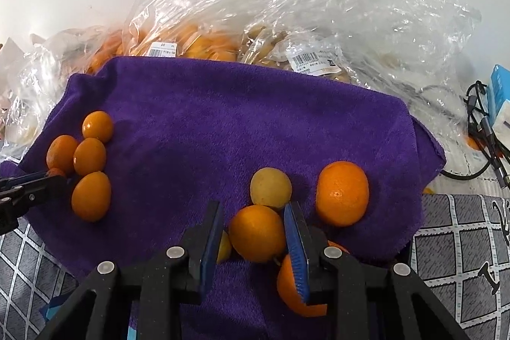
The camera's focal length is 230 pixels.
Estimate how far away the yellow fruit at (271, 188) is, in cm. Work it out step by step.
Real span ≈ 2.6 cm
Edges: (250, 182), (291, 194)
Span in pixels = √((291 − 250)² + (194 − 182)²) = 43 px
Distance from the camera = focal length × real span ÷ span in pixels = 230 × 2.6 ÷ 43 = 13.9 cm
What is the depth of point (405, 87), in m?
0.21
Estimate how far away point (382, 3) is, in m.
0.18
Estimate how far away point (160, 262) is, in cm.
7.0
